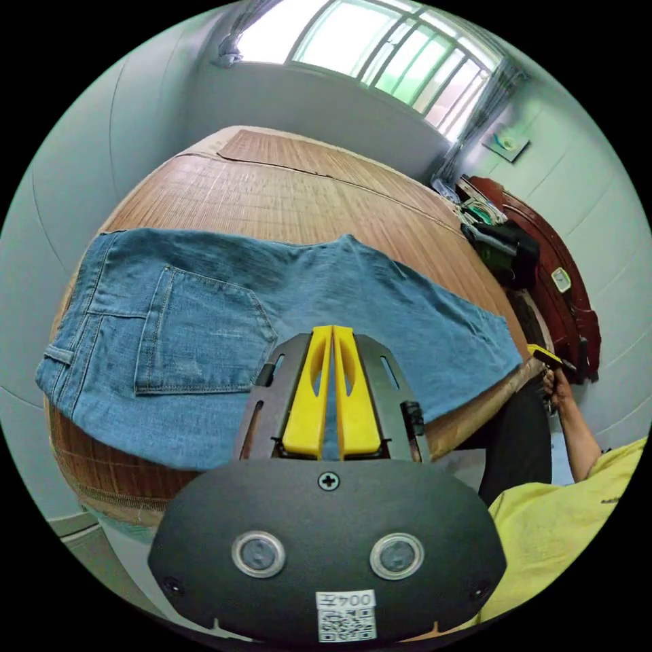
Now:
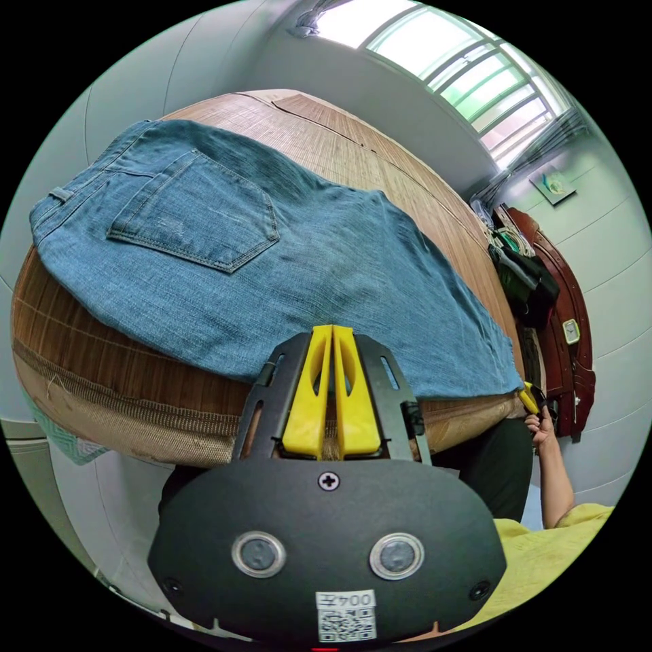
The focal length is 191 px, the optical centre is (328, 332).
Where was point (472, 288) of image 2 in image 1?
[454, 289]
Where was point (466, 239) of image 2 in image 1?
[438, 232]
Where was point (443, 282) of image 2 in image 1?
[426, 303]
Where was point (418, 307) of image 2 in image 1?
[408, 344]
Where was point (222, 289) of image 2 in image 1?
hidden
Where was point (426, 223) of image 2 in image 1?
[398, 240]
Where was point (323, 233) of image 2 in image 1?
[312, 315]
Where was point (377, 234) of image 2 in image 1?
[357, 288]
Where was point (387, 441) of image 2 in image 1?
on the gripper
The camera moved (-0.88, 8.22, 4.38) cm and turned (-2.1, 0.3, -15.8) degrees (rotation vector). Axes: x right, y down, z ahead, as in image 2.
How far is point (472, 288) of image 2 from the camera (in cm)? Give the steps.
Same point in image 1: (454, 289)
Lens distortion: too large to triangulate
Depth by eye: about 44.6 cm
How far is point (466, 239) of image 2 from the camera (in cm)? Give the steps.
Same point in image 1: (438, 232)
Lens distortion: too large to triangulate
Depth by eye: about 61.9 cm
